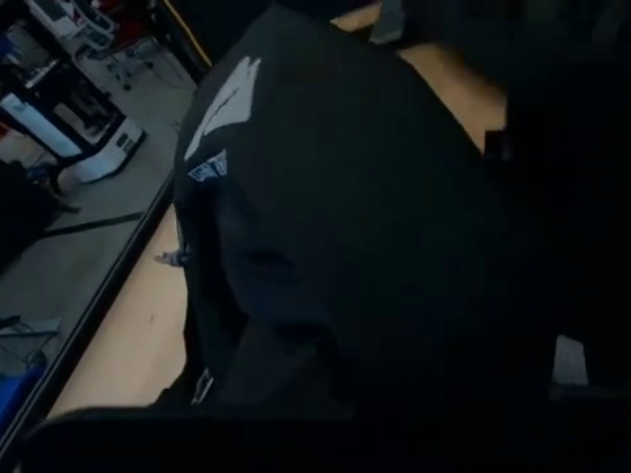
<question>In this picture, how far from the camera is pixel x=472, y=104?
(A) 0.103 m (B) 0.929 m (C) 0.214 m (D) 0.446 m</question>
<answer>(D)</answer>
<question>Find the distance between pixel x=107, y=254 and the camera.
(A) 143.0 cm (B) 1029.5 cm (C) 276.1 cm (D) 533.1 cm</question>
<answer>(C)</answer>
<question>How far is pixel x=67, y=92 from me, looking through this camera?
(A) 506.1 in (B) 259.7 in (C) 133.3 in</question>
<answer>(C)</answer>
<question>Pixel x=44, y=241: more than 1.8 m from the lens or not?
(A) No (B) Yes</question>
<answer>(B)</answer>
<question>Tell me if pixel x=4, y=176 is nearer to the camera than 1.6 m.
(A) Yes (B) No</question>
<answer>(B)</answer>
